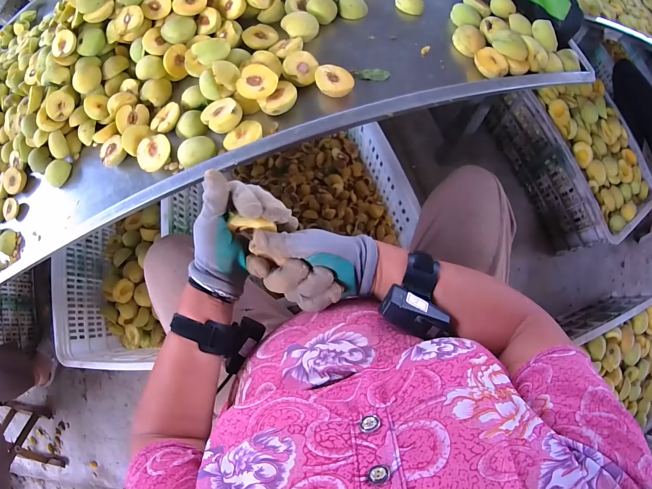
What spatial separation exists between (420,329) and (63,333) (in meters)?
0.787

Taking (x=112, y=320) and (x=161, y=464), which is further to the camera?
(x=112, y=320)

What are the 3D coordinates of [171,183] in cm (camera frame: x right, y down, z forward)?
(-21.4, -9.2, 43.4)

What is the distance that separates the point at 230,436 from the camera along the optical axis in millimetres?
222

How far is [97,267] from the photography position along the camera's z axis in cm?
78.3

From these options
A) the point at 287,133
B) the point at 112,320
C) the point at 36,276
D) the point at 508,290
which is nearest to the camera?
the point at 508,290

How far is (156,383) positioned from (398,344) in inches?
10.25

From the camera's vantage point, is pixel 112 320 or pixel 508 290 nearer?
pixel 508 290

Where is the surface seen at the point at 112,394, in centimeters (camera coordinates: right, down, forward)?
(-66.1, 47.2, 82.5)

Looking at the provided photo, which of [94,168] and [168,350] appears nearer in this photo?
[168,350]

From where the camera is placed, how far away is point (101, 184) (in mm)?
505

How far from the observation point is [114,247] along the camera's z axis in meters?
0.809

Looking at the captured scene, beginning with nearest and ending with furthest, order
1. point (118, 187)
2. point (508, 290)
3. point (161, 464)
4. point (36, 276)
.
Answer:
point (161, 464), point (508, 290), point (118, 187), point (36, 276)

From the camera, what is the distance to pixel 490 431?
0.553ft

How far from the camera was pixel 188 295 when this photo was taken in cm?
35.9

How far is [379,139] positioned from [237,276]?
40.8cm

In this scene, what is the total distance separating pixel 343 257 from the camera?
1.150 ft

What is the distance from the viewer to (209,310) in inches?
13.84

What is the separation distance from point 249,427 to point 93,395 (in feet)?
3.265

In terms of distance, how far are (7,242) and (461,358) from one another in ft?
2.663

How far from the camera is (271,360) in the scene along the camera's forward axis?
1.088ft

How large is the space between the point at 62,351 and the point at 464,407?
829 millimetres

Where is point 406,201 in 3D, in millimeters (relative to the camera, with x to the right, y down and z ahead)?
(155, -83, 629)
